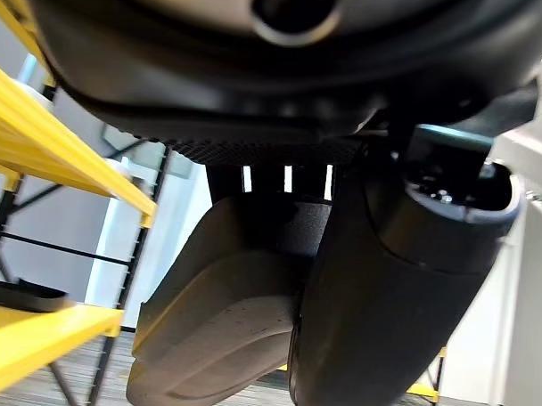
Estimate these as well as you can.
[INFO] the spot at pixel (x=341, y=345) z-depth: 75 millimetres.
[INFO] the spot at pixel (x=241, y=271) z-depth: 108 millimetres.
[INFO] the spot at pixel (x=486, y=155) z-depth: 55 millimetres.
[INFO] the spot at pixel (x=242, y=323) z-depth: 111 millimetres.
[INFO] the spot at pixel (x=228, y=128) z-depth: 62 millimetres.
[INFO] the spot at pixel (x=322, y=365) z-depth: 85 millimetres.
